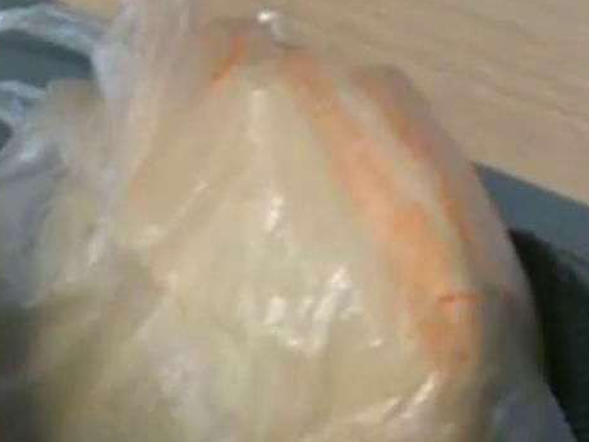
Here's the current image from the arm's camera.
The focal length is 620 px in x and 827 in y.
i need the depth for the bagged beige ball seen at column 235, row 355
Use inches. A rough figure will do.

3 inches.

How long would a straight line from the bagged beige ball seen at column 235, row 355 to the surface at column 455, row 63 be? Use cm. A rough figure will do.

Just about 17 centimeters.

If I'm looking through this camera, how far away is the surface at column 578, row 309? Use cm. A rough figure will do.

Its depth is about 11 centimeters.

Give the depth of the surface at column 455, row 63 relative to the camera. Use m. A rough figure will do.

It's roughly 0.23 meters from the lens.

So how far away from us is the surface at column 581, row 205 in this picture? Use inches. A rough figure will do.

The camera is 7 inches from the surface at column 581, row 205.

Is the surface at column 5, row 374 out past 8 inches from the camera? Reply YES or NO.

NO

